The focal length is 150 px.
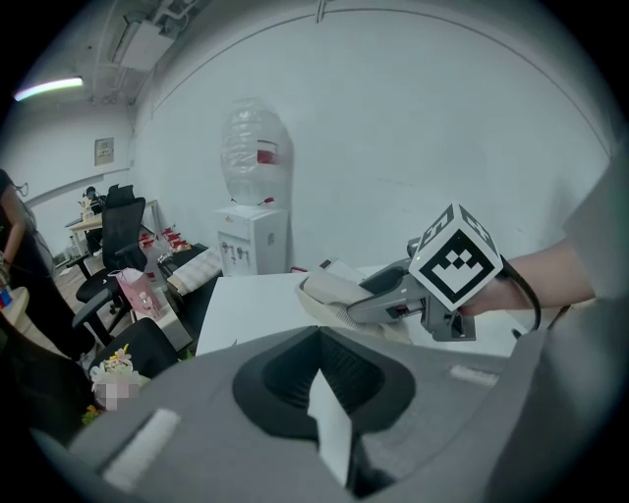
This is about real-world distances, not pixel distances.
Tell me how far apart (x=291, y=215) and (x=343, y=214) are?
0.298 meters

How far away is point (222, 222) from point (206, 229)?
760mm

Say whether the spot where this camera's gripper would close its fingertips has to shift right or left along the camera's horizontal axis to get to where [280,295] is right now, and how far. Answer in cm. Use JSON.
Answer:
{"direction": "left", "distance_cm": 8.9}

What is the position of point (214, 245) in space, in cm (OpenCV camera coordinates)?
(-90.6, -7.2, 117.6)

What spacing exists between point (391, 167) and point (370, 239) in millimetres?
352

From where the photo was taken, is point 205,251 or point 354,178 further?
point 205,251

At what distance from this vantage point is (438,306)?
4.96 inches

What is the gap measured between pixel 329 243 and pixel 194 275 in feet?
2.641

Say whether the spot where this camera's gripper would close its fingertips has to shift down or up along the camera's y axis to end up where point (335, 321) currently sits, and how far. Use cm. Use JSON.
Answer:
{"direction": "down", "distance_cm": 5.9}

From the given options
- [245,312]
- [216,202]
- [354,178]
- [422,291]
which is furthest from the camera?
[216,202]

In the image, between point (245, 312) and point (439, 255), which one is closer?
point (439, 255)

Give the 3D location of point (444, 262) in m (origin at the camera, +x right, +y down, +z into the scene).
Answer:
(0.111, 0.008, 0.104)

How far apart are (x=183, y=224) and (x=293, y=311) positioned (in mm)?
1840

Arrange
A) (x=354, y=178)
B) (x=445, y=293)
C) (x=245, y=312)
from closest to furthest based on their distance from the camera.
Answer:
(x=445, y=293), (x=245, y=312), (x=354, y=178)

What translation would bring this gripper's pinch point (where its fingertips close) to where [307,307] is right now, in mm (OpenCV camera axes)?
(-24, 49, 154)

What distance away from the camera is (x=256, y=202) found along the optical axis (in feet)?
2.193

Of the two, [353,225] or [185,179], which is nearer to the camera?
[353,225]

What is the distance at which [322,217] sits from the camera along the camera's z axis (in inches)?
30.05

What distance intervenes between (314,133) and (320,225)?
47.3 cm

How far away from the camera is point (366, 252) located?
0.751 meters

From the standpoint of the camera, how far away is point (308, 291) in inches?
9.71

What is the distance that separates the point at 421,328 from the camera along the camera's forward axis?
0.271 m

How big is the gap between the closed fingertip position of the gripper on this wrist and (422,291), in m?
0.107

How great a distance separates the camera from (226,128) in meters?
0.460

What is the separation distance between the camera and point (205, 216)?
1117 millimetres

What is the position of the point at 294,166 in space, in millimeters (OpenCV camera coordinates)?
(-112, -454, 705)

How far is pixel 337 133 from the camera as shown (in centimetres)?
57.1
